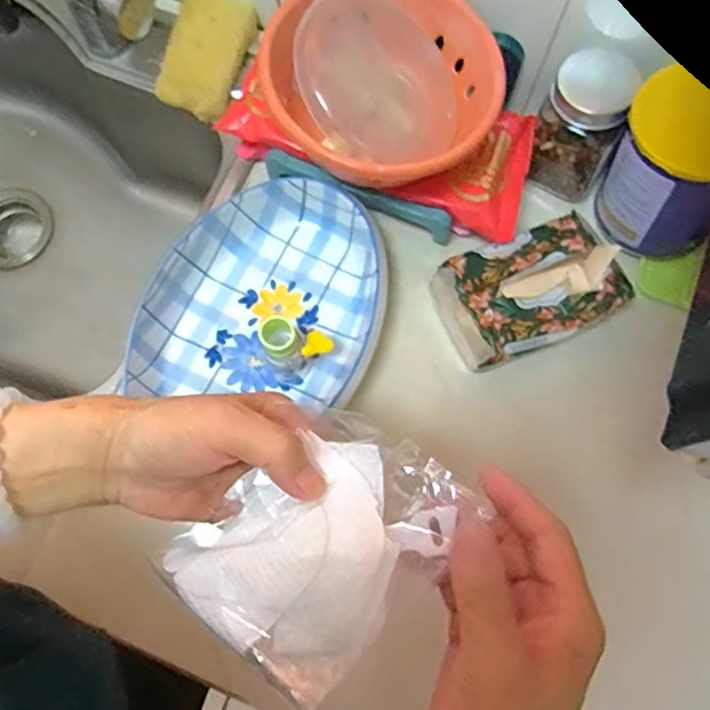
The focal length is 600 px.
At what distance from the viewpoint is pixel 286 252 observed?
0.528 m

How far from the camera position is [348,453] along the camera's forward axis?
279 millimetres

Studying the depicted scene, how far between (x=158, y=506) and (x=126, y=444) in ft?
0.134

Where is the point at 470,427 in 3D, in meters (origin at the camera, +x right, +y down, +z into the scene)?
(0.095, 0.060, 0.492)

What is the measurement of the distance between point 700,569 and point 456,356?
25.1 centimetres

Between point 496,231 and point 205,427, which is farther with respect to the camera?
point 496,231

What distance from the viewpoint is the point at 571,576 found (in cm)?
25.1

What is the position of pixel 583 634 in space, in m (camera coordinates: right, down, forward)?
(0.092, 0.113, 0.242)

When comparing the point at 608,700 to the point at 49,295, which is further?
the point at 49,295

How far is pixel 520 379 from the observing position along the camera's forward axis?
49.6 cm

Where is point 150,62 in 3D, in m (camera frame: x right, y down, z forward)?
(-0.202, -0.289, 0.591)

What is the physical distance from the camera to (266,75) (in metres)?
0.429

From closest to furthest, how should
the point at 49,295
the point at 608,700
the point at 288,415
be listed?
the point at 288,415 < the point at 608,700 < the point at 49,295

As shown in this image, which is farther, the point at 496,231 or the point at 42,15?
the point at 42,15

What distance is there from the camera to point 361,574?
25.5 cm

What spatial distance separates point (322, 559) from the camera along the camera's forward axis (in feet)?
0.847

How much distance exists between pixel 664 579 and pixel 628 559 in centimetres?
3.0

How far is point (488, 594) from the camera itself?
0.775 feet

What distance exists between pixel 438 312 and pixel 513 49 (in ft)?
0.766

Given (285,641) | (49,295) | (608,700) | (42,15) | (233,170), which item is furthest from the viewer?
(49,295)

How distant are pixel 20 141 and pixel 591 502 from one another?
0.838 meters

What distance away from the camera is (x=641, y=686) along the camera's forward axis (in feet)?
1.527

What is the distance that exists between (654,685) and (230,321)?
444 mm
